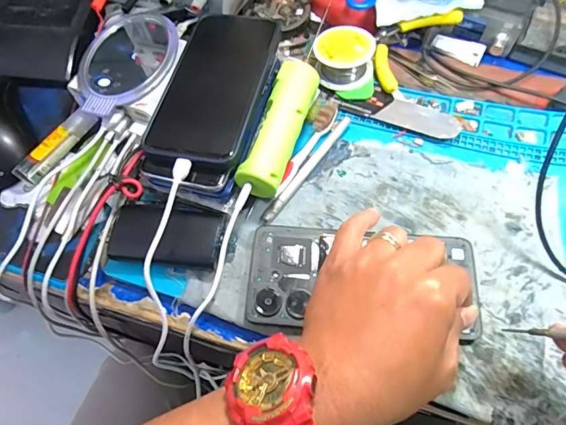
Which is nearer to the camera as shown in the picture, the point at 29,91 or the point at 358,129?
the point at 358,129

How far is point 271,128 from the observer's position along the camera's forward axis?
0.34 m

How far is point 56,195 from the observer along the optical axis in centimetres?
37.1

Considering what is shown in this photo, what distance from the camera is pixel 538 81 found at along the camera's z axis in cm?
39.5

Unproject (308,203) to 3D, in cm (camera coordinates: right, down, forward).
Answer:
(2.1, -0.8, 35.7)

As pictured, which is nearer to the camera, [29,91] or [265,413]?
[265,413]

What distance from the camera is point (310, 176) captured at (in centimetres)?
36.5

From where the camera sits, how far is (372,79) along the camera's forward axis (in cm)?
40.1

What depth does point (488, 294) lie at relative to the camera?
31.6 centimetres

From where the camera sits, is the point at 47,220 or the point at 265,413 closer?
the point at 265,413

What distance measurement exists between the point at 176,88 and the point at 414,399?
11.84 inches

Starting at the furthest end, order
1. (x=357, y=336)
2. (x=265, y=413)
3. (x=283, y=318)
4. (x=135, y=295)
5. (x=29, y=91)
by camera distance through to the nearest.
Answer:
(x=29, y=91), (x=135, y=295), (x=283, y=318), (x=357, y=336), (x=265, y=413)

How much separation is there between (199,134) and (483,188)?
0.831ft

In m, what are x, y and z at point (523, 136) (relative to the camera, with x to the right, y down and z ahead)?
(0.209, -0.066, 0.369)

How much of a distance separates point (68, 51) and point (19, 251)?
21.0 centimetres

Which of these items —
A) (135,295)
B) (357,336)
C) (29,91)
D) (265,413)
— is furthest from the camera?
(29,91)

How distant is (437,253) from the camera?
0.890 ft

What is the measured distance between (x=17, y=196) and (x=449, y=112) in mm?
396

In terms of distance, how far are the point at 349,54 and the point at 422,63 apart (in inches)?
3.41

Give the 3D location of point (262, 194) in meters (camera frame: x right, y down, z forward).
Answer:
(-0.016, -0.014, 0.334)

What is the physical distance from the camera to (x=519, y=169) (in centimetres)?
35.7

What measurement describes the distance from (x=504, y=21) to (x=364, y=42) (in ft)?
0.44

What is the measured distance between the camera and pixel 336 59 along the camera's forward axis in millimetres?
381
